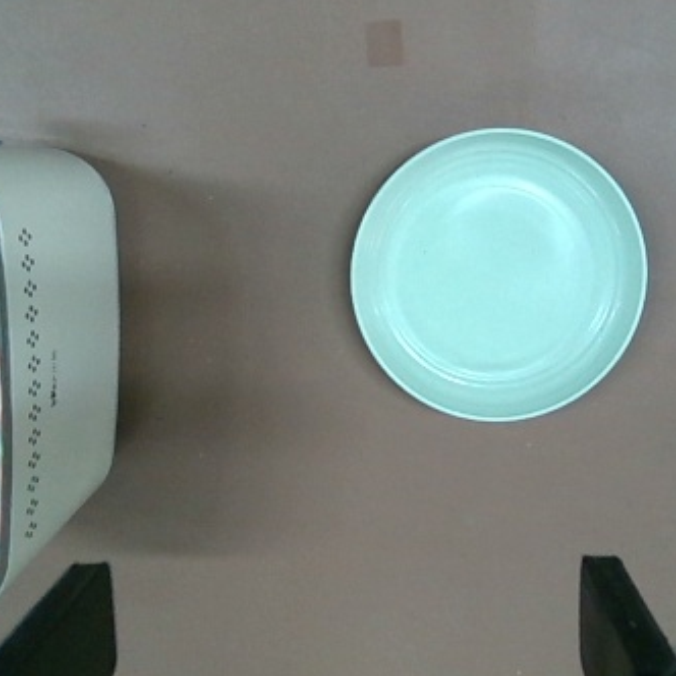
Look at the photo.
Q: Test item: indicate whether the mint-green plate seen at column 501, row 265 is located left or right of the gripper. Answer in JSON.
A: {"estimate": "right"}
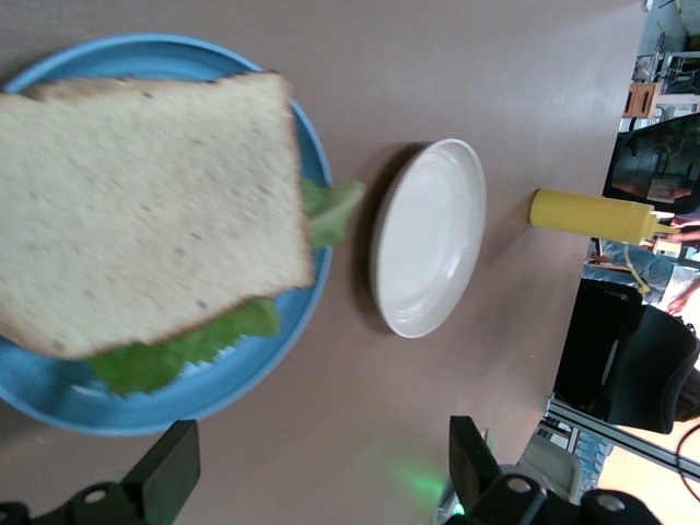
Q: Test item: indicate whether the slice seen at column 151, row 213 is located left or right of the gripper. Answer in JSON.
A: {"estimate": "left"}
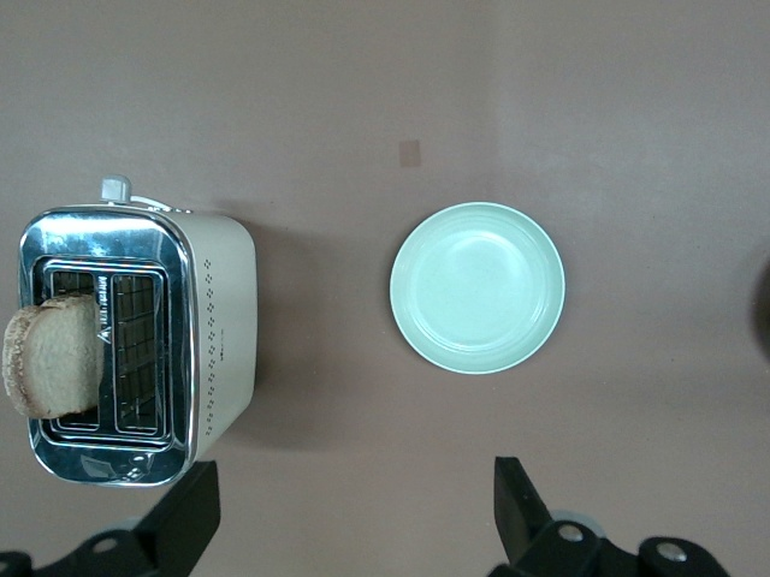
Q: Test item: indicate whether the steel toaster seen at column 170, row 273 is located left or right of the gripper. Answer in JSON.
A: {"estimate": "left"}
